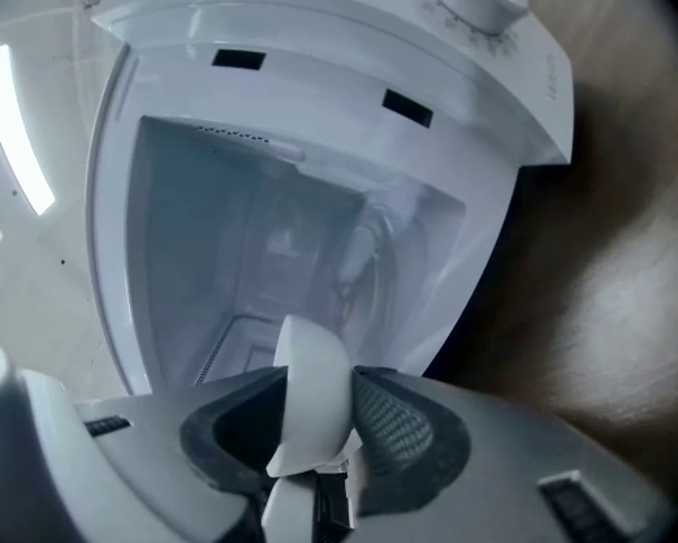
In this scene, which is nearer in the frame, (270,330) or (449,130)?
(449,130)

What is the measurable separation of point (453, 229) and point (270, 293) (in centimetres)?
34.9

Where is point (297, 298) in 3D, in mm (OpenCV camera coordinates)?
(-85, 56, 392)

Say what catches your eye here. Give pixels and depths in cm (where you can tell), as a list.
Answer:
- white microwave [294, 61]
- white bowl [311, 376]: 9.4 cm

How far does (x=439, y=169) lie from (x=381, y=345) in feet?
0.39

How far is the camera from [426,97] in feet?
0.21

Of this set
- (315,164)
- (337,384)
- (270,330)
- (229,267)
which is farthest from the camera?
(270,330)

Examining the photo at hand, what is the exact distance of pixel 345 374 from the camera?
101 mm

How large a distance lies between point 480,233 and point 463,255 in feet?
0.05

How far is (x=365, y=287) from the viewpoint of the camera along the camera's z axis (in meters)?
0.19

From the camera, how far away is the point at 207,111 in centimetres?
6.0

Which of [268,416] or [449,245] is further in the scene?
[449,245]

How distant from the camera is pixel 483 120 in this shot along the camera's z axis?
0.215 ft

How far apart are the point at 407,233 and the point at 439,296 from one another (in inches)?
2.02

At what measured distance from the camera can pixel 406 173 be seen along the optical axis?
0.08 meters

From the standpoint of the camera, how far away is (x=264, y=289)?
371mm

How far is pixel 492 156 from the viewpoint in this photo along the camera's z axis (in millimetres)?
79

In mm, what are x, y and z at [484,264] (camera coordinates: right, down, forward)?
(87, -4, 104)
